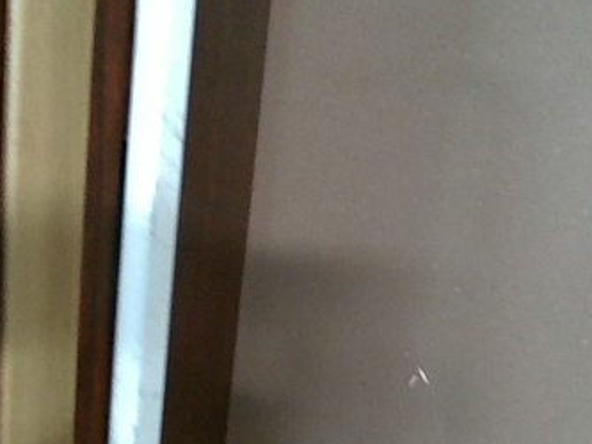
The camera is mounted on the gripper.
Euclidean the surface at (424, 350)–the surface at (351, 55) (cm):
12.3
depth separation the surface at (88, 214) to the surface at (223, 219) (cm):
10.0
more distant: the surface at (155, 103) or the surface at (424, 350):
surface at (424, 350)
nearer of the surface at (253, 366) and the surface at (52, 338):
surface at (52, 338)
the surface at (351, 55) depth from viewpoint (cm):
29.0
distance the surface at (223, 219) to the surface at (155, 103) (cm):
13.1
d(the surface at (88, 214), the surface at (253, 366)) (cm):
15.5
